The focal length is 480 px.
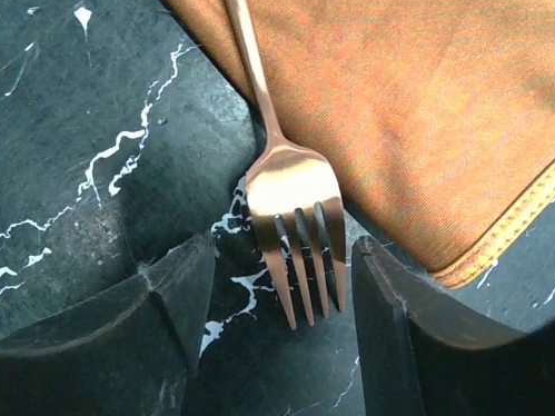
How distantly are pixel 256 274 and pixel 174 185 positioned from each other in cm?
3.9

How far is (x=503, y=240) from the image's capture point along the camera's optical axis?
14.4cm

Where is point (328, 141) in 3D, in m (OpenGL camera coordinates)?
(0.016, 0.020, -0.145)

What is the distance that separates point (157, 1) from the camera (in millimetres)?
146

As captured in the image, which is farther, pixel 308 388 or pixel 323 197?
pixel 308 388

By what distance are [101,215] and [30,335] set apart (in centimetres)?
7.8

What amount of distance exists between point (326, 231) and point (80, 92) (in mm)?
85

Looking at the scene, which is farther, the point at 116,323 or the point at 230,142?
the point at 230,142

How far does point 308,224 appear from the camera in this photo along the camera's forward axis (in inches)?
5.59

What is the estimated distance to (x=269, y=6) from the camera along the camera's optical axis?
0.462 ft

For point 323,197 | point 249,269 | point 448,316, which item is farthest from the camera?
point 249,269

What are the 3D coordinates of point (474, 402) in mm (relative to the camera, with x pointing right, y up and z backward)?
(21, -21, -52)

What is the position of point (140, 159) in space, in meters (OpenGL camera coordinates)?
(-0.042, 0.015, -0.150)

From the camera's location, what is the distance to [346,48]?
14.2 cm

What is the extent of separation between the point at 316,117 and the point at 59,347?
0.331 feet

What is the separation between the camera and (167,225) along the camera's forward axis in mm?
153

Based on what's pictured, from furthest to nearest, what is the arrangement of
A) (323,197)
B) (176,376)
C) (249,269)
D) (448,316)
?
(249,269)
(323,197)
(176,376)
(448,316)

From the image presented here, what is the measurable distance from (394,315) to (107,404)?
47mm

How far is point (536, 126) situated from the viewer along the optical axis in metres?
0.14

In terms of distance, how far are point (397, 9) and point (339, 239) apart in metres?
0.07

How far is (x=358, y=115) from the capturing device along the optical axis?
0.469 feet

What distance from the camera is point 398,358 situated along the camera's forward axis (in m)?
0.08

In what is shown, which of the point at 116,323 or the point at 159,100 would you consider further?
the point at 159,100
